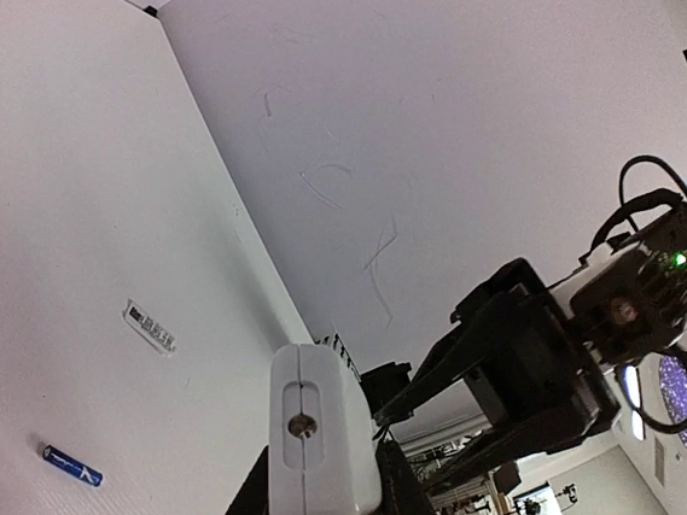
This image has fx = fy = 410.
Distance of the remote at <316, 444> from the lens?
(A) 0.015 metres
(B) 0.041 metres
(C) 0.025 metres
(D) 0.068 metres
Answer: D
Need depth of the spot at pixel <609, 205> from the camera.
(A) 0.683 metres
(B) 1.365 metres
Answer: A
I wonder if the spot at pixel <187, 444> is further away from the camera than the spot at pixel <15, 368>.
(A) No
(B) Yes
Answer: B
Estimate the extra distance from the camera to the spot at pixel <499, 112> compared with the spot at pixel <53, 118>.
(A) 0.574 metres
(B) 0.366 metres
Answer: B
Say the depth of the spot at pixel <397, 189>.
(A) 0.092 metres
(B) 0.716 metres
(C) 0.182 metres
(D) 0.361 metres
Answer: B
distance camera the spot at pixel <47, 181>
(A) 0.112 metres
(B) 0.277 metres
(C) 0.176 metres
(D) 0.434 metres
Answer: B
